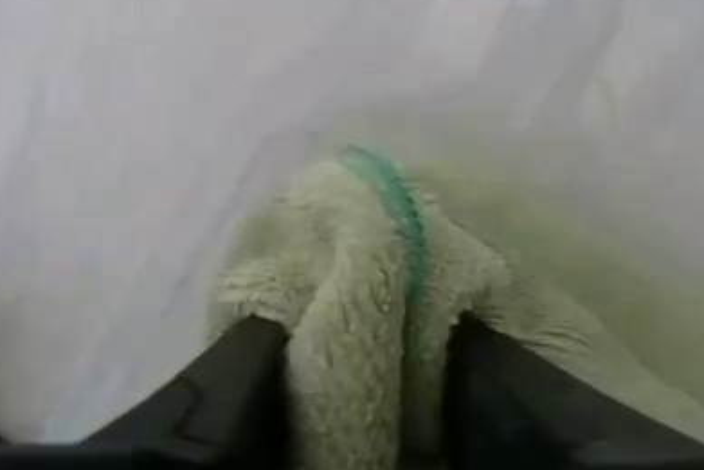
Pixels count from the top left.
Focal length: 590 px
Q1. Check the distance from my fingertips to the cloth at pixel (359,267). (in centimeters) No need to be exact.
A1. about 2 centimeters

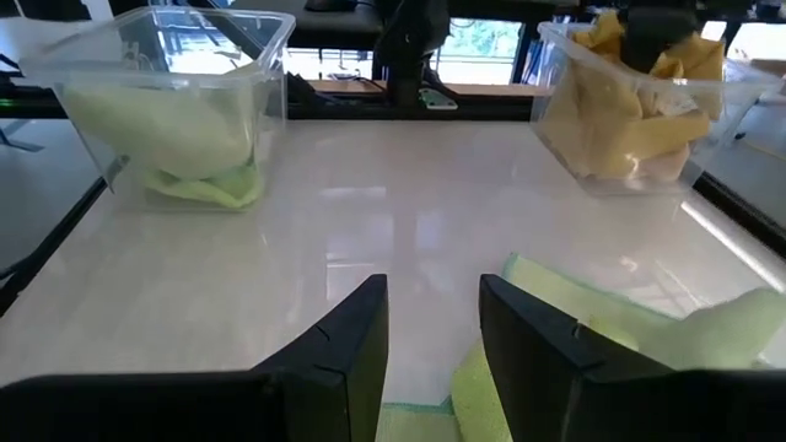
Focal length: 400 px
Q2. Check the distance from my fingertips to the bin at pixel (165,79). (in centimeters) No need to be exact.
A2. about 32 centimeters

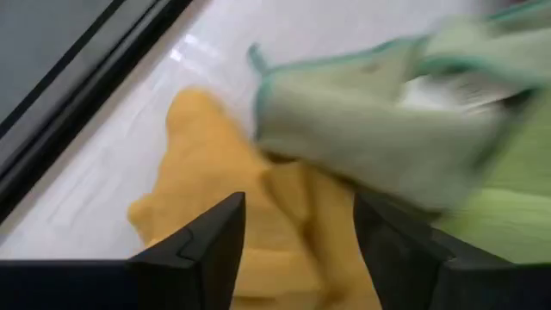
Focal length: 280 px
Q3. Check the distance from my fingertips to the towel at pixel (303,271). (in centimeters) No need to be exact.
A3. about 4 centimeters

